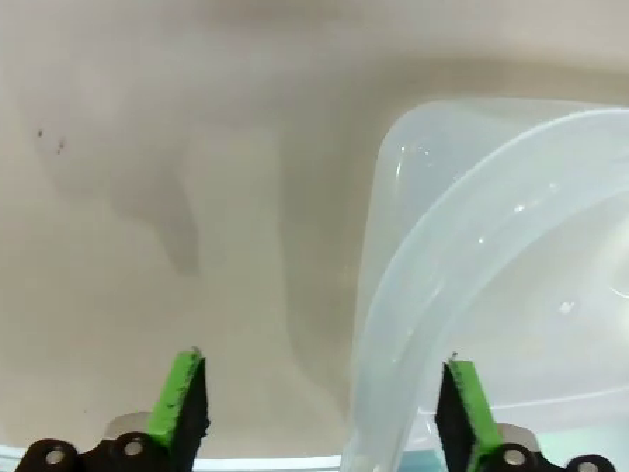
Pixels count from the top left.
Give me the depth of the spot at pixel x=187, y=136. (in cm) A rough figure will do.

It's 15 cm away.

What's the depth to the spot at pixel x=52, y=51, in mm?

Approximately 134 mm.

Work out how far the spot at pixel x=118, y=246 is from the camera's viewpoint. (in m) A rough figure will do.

0.17 m, roughly.

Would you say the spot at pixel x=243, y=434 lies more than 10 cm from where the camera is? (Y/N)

Y

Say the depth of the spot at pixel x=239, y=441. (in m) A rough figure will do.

The spot at pixel x=239, y=441 sits about 0.22 m away.

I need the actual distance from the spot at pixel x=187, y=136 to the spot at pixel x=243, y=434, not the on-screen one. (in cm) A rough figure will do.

They're about 14 cm apart.

